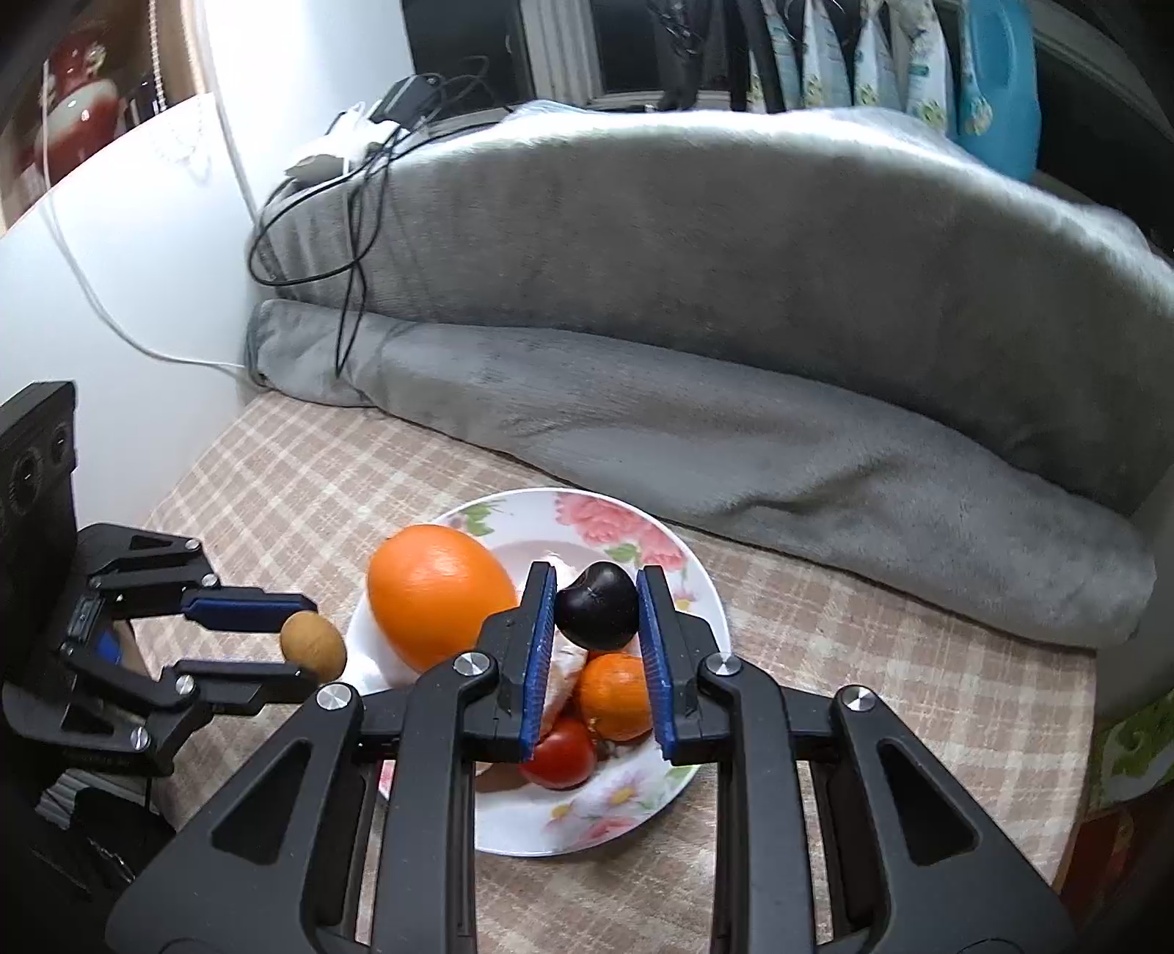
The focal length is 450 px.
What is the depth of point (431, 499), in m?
0.292
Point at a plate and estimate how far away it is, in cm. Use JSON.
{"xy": [608, 514], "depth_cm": 22.7}
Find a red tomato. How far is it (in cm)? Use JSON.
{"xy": [560, 752], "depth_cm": 14.4}
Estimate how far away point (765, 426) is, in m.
0.213
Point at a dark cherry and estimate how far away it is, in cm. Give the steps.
Location: (596, 605)
Opposite edges: (567, 640), (634, 584)
Size in pixels = √((634 - 567)² + (640 - 584)²) = 87 px
Real size ≈ 2.2 cm
Distance from the camera = focal length · real size / size in pixels = 450 · 2.2 / 87 = 11.4 cm
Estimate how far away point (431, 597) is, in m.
0.163
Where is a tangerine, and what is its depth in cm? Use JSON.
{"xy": [614, 694], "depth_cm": 15.2}
